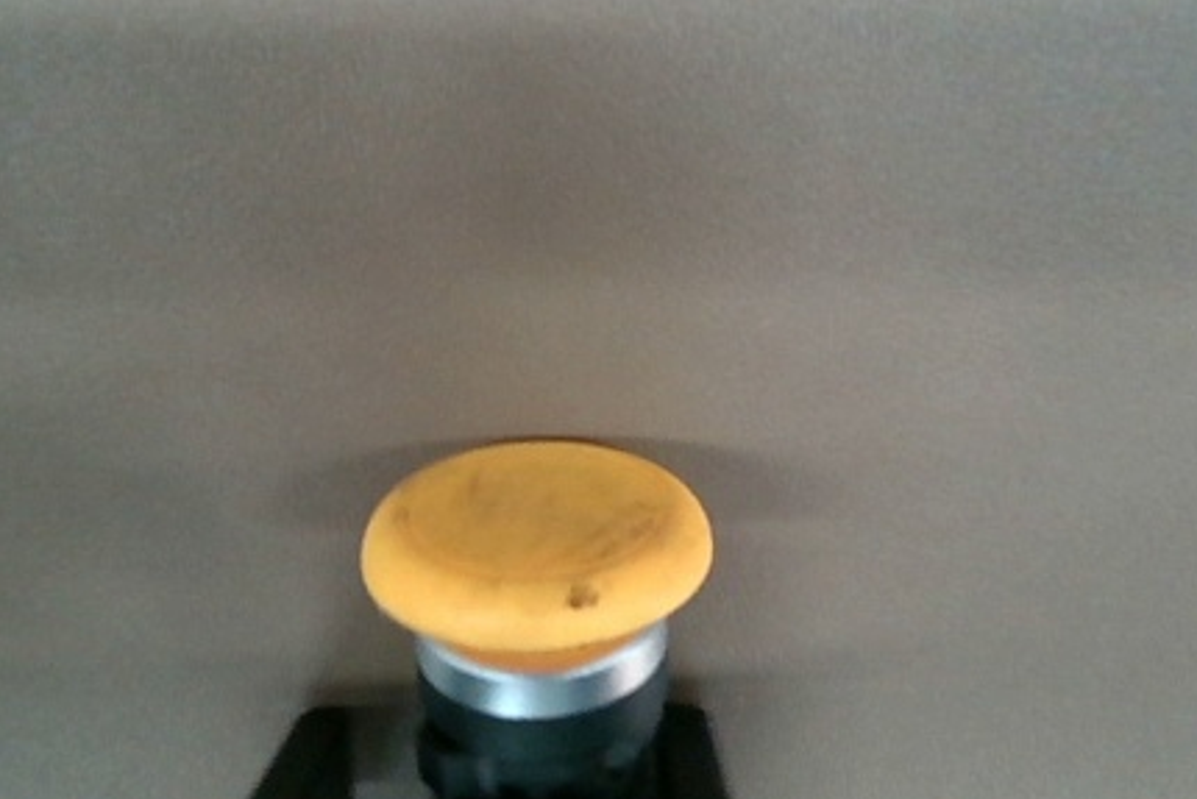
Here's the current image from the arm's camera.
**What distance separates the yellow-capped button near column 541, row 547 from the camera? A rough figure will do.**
Roughly 12 cm from the viewpoint.

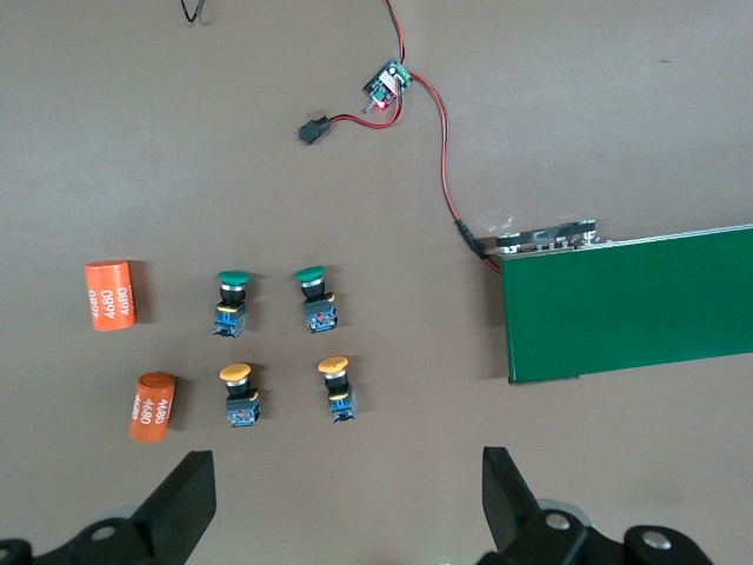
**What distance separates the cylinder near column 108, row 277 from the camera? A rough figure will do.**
Roughly 54 cm from the viewpoint.

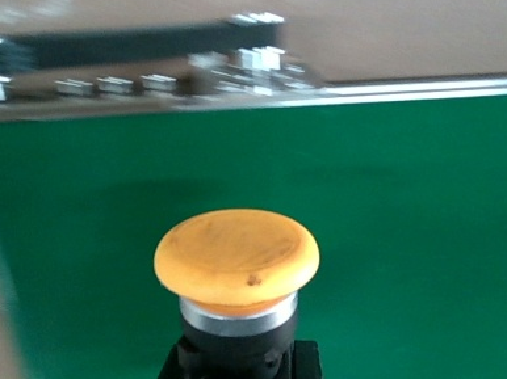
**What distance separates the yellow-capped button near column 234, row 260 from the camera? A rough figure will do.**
Roughly 12 cm from the viewpoint.

